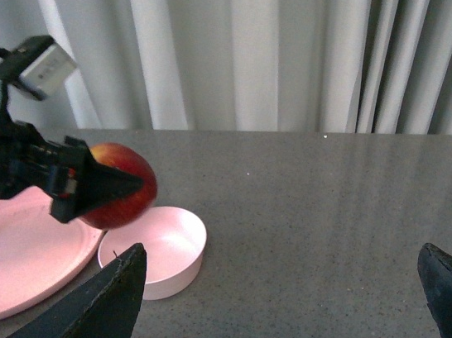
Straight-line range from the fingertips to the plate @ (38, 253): forty-four centimetres.
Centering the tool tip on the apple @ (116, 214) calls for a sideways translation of fifteen centimetres to the left.
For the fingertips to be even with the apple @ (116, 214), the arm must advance nineteen centimetres.
